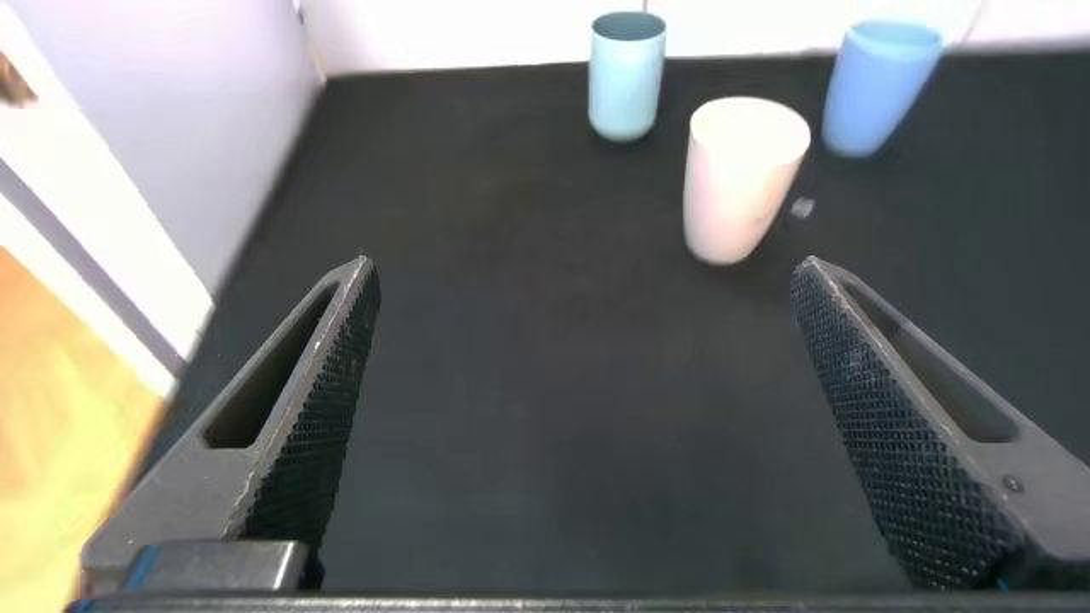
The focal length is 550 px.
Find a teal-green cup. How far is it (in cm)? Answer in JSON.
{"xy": [625, 75], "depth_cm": 49.2}
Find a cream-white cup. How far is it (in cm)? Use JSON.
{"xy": [740, 176], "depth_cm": 35.6}
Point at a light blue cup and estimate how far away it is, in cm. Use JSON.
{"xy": [879, 85], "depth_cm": 45.2}
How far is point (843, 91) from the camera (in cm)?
47.6
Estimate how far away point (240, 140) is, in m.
0.500
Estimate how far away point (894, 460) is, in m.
0.089
